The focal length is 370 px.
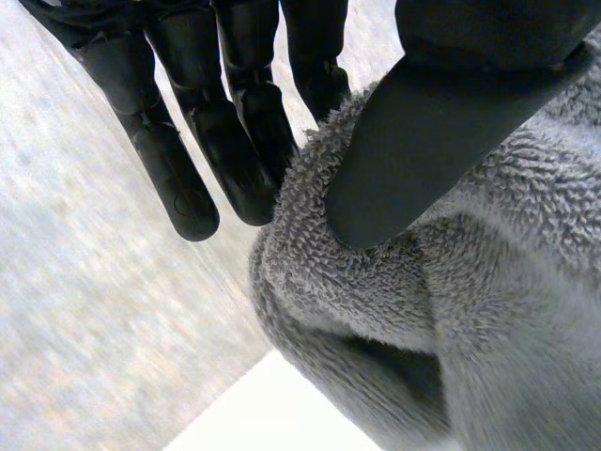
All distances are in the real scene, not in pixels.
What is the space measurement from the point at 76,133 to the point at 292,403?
20.54 inches

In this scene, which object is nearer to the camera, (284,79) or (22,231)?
(22,231)

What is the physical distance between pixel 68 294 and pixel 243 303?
0.272 m

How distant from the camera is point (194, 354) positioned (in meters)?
0.617

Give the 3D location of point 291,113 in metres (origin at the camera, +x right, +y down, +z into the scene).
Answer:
(-0.019, -0.229, 0.730)

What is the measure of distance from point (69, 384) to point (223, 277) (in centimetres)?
27.3

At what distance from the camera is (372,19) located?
2.738 feet

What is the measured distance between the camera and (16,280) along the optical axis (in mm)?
521

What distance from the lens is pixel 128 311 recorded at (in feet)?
1.900

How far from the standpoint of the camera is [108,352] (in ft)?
1.845

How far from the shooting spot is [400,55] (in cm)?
86.5

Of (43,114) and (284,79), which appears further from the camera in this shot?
(284,79)

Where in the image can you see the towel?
(488, 311)

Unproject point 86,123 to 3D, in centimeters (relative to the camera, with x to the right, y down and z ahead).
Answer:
(-33.7, -16.5, 57.5)

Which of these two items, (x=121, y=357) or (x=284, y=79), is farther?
(x=284, y=79)

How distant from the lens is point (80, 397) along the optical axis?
0.542 metres

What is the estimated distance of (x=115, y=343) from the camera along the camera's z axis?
56.8 centimetres

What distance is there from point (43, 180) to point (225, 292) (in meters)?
0.328
